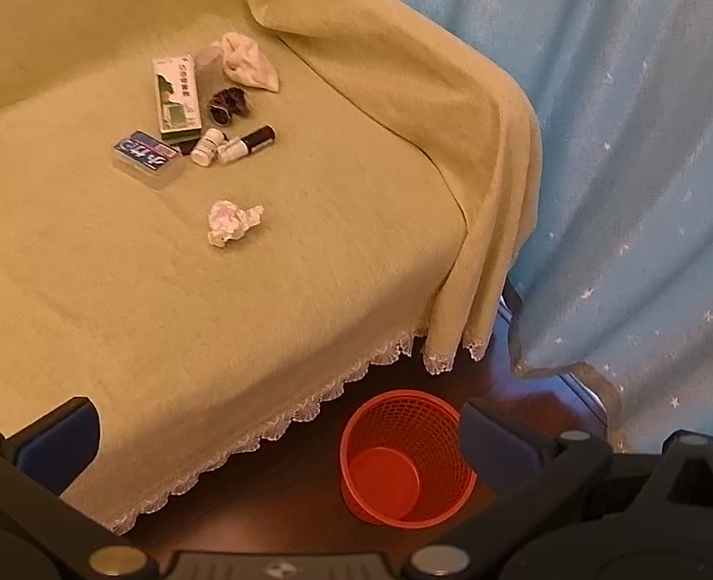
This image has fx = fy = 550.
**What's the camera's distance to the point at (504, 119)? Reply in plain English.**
631 millimeters.

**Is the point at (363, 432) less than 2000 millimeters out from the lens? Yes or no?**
Yes

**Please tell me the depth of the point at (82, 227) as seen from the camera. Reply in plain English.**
I'd say 608 millimeters.

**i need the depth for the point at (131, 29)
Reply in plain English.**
Its depth is about 750 millimeters.

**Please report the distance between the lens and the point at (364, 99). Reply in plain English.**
It's roughly 803 millimeters from the lens.

